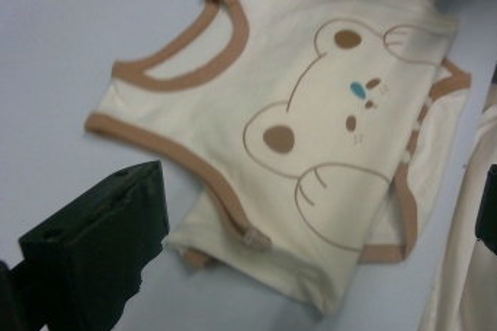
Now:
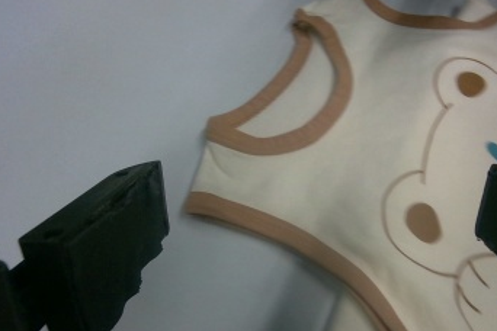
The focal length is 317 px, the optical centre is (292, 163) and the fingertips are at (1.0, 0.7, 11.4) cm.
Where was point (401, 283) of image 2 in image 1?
[249, 181]
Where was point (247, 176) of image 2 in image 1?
[142, 106]
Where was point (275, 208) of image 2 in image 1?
[160, 128]
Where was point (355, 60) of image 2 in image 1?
[253, 22]
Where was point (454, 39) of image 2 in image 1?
[340, 5]
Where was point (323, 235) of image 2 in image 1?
[195, 148]
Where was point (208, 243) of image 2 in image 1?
[100, 151]
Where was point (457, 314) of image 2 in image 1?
[292, 204]
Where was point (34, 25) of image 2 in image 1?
out of view
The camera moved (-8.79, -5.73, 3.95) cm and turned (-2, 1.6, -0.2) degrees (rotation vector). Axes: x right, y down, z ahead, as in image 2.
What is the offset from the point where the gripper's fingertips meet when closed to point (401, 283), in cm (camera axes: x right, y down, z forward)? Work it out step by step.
Match in image 1: (249, 181)
Lens distortion: small
Without the rotation = (249, 181) rotated by (2, -1.6, 0.2) degrees = (240, 170)
Parallax in x = 240 − 401 = -161 px
Pixels from centre = 240 − 292 = -52 px
Depth = (focal length × move right − pixels from centre × move ahead) / parallax = (317 × (-8.79) − (-52) × 3.95) / (-161) = (-2786.43 − (-205.4)) / (-161) = -2581.03 / (-161) = 16.0 cm
Right of the camera ≈ 5.6 cm
Down from the camera ≈ 6.2 cm
From the fingertips = (right, down, depth) − fingertips = (5.6, 6.2, 16.0) − (1.0, 0.7, 11.4) = (4.6, 5.5, 4.6) cm
Between the fingers? no
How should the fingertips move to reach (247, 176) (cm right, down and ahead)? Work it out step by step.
Match in image 1: (142, 106)
Lens distortion: small
Without the rotation = (142, 106) rotated by (2, -1.6, 0.2) degrees = (130, 93)
Parallax in x = 130 − 247 = -117 px
Pixels from centre = 130 − 292 = -162 px
Depth = (focal length × move right − pixels from centre × move ahead) / parallax = (317 × (-8.79) − (-162) × 3.95) / (-117) = (-2786.43 − (-639.9)) / (-117) = -2146.53 / (-117) = 18.3 cm
Right of the camera = (x − centre x) × depth / focal length = (247 − 292) × 18.3 / 317 = -2.6 cm
Down from the camera = (y − centre y) × depth / focal length = (176 − 163) × 18.3 / 317 = 0.8 cm
From the fingertips = (right, down, depth) − fingertips = (-2.6, 0.8, 18.3) − (1.0, 0.7, 11.4) = (-3.6, 0.1, 6.9) cm
Between the fingers? no
